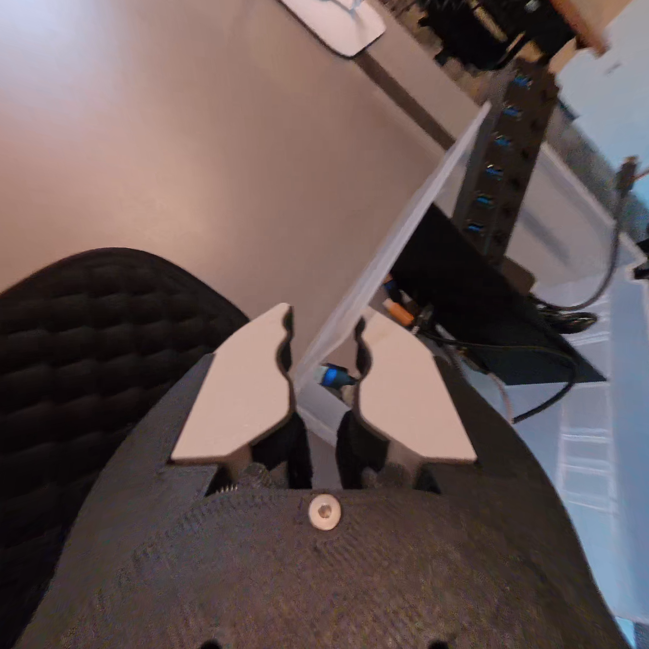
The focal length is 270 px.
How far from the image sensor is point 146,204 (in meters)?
0.177

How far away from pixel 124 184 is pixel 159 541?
0.207 meters

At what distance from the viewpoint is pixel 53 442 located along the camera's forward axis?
0.112 m

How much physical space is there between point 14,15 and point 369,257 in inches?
11.41

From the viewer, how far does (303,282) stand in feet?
0.690

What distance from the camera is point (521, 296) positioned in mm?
183

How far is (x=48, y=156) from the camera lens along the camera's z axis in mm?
161

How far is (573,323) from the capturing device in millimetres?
236

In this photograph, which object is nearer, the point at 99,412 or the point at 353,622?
the point at 353,622

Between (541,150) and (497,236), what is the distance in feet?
0.317

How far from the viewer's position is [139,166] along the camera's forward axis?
0.183m

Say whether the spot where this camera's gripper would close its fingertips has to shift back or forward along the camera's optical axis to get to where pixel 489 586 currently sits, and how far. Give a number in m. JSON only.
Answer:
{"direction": "back", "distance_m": 0.103}

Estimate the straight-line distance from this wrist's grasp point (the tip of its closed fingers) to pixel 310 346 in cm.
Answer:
5.2

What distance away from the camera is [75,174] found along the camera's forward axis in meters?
0.164

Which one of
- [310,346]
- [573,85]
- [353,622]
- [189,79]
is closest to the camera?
[353,622]

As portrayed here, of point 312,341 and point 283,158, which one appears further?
point 283,158

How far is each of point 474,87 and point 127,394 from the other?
3324 mm

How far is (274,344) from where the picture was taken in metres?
0.098

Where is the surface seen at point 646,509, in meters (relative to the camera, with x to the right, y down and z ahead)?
(0.195, 0.112, 0.165)

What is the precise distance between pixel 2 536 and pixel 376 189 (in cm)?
33.1

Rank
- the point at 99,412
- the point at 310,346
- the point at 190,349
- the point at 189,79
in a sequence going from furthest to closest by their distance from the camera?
the point at 189,79, the point at 310,346, the point at 190,349, the point at 99,412

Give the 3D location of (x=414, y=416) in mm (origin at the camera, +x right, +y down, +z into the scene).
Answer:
(24, 24, 73)

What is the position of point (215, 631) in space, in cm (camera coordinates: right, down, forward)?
(-1.5, 4.2, 3.8)

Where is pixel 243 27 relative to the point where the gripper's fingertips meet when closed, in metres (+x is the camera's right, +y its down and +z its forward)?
(-0.080, -0.287, 0.126)

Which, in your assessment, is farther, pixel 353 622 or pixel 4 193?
pixel 4 193

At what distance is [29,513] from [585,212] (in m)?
0.425

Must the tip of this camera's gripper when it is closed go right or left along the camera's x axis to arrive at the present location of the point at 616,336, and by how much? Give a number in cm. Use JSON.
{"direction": "right", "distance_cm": 25.7}
